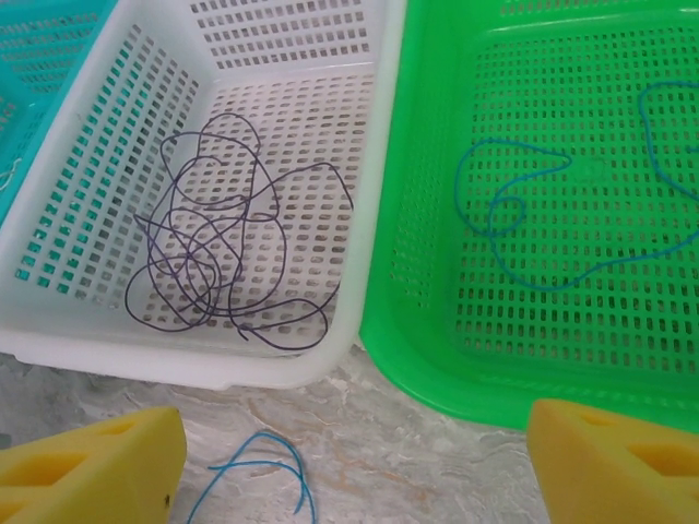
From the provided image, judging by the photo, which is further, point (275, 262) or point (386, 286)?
point (275, 262)

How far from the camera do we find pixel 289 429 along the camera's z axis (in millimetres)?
292

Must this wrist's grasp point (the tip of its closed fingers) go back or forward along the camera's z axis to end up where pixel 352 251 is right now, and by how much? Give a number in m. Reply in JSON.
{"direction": "forward", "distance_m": 0.121}

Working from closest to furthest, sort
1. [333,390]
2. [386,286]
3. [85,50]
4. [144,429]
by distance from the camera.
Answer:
[144,429] < [386,286] < [333,390] < [85,50]

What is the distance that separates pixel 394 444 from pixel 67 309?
0.839 feet

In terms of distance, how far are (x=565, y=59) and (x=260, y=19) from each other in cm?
27.0

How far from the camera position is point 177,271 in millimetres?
355

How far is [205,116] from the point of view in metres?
0.43

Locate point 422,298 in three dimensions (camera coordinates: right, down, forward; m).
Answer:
(0.044, 0.022, 0.266)

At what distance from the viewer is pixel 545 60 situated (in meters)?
0.35

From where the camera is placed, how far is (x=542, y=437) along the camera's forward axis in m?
0.09

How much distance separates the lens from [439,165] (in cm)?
31.6

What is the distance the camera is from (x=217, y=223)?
1.224 feet

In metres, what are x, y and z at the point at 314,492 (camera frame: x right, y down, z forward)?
(-0.024, 0.148, 0.272)

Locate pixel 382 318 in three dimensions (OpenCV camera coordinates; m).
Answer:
(0.015, 0.027, 0.207)

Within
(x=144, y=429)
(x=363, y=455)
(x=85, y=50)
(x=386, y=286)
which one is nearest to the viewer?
(x=144, y=429)

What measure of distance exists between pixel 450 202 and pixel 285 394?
18.6cm

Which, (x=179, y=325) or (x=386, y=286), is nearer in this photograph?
(x=386, y=286)

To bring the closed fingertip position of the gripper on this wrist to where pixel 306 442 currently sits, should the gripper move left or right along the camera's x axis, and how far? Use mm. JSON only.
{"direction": "left", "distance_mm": 31}

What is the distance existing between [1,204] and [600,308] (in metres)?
0.42

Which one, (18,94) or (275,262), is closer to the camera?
(275,262)

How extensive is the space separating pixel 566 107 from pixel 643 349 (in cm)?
19.1

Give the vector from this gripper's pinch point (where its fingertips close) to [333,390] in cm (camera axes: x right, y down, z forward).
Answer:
(-1.3, 5.3, 20.1)

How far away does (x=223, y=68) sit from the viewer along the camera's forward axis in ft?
1.44

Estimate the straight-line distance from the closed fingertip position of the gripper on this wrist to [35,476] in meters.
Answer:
0.06

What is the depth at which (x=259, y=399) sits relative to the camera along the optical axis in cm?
30.6

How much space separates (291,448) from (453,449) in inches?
4.22
